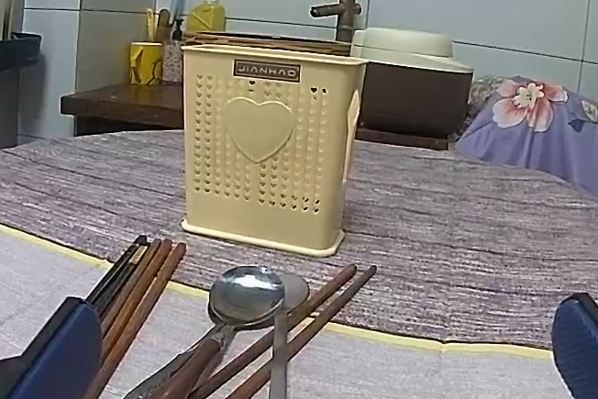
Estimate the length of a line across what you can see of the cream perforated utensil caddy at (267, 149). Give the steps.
Real span ~ 13.4 cm
Edge pixels: (186, 142), (350, 158)
Apparent span = sqrt((350 - 186)**2 + (158 - 142)**2) = 165 px
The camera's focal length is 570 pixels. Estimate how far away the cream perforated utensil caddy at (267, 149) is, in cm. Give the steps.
Distance = focal length * real span / apparent span = 570 * 13.4 / 165 = 46.3 cm
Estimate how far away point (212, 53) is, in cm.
42.8
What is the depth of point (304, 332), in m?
0.32
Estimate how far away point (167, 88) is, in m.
1.30
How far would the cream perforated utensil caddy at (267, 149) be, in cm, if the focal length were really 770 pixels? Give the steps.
Distance = focal length * real span / apparent span = 770 * 13.4 / 165 = 62.5 cm
